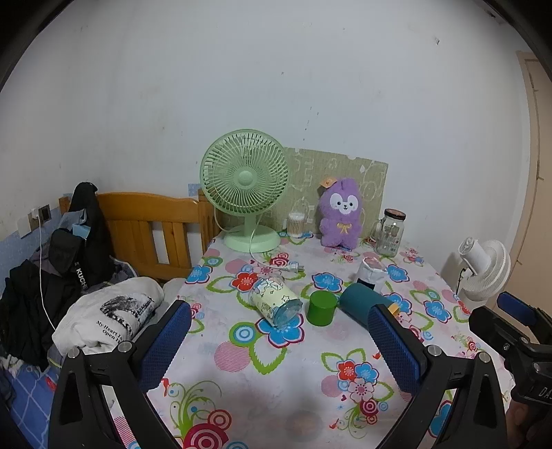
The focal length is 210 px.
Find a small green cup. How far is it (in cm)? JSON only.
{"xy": [322, 307], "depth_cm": 33.9}
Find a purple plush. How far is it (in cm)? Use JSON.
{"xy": [341, 214], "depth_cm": 61.4}
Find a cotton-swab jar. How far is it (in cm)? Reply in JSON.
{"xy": [296, 225], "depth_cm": 68.6}
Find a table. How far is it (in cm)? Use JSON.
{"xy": [293, 380], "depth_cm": 25.4}
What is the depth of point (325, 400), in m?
0.22
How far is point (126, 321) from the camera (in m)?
0.39
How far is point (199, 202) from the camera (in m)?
0.67
